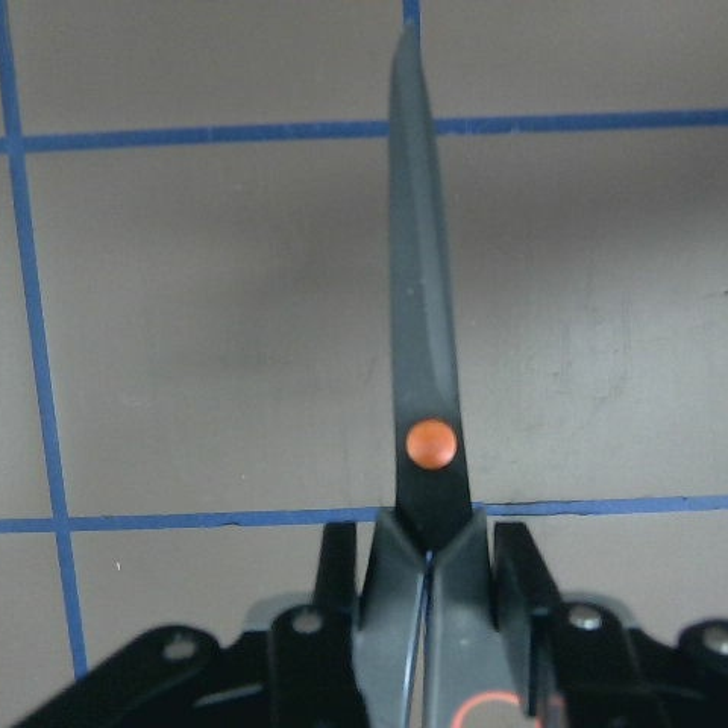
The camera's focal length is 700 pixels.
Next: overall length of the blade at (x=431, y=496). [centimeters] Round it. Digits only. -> 10
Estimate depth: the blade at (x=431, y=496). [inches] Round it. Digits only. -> 5
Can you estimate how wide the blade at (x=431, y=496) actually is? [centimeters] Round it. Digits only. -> 1
